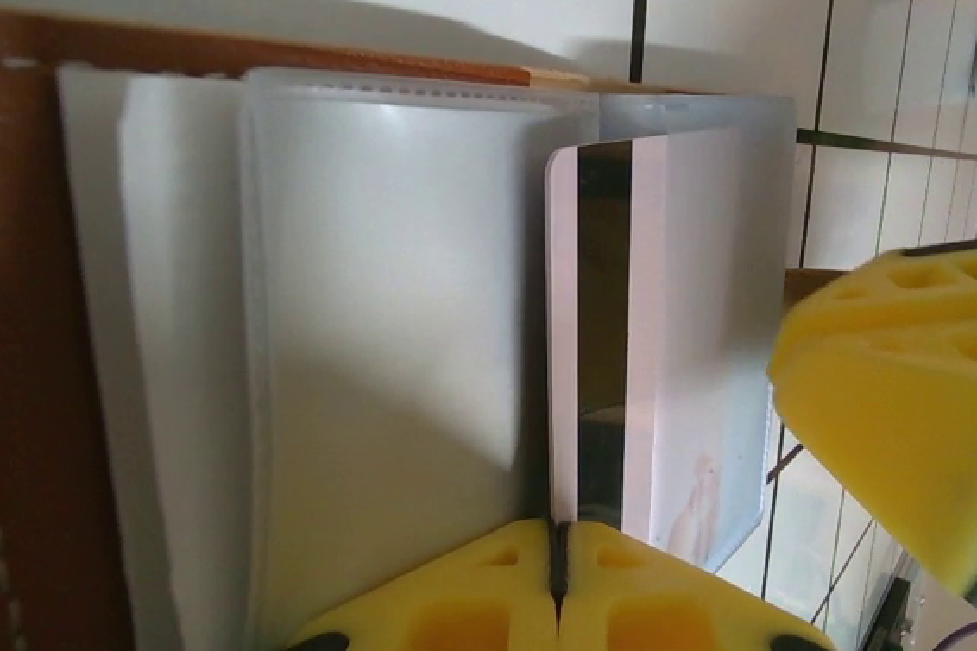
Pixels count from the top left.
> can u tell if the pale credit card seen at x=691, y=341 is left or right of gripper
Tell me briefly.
From what I can see, right.
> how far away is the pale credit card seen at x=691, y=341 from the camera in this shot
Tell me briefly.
It's roughly 11 cm from the lens.
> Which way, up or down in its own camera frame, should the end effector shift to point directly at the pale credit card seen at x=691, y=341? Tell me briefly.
Move the hand up.
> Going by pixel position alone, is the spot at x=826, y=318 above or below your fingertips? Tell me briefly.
The spot at x=826, y=318 appears above the fingertips in the image.
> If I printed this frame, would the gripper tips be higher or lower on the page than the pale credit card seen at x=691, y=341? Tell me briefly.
The gripper tips are lower in the frame.
